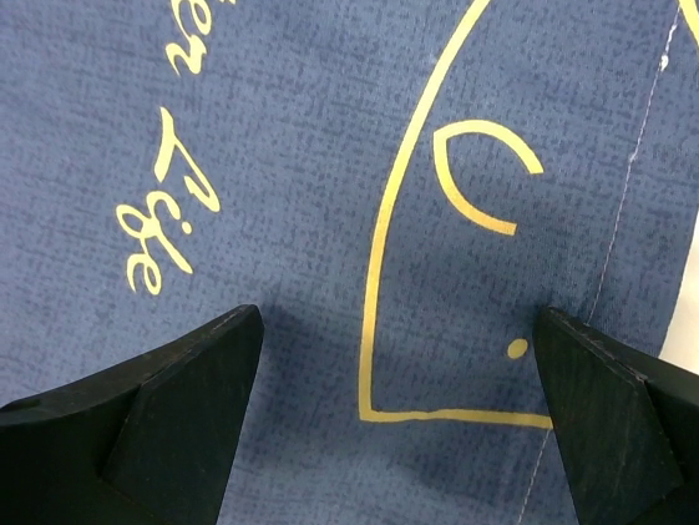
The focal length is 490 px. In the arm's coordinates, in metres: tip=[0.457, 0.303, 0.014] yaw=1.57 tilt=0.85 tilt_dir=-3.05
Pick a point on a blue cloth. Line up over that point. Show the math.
Blue cloth: at (577, 71)
Where the gripper would land: (394, 316)
Offset right in the image ≈ 0.054 m
Offset up in the image ≈ 0.071 m
Image right, in the arm's axes = (cos(yaw), sin(yaw)) = (cos(1.57), sin(1.57)) = (0.001, 1.000)
Image up, in the arm's axes = (-sin(yaw), cos(yaw)) = (-1.000, 0.001)
Move = offset right * image right + offset up * image up = 0.054 * (0.001, 1.000) + 0.071 * (-1.000, 0.001) = (-0.071, 0.054) m
New position = tip + move = (0.457, 0.303) + (-0.071, 0.054) = (0.386, 0.357) m
Length of the move = sqrt((-0.071)^2 + 0.054^2) = 0.089 m
Lined up before moving (within 0.02 m)? 0.089 >= 0.02, so no
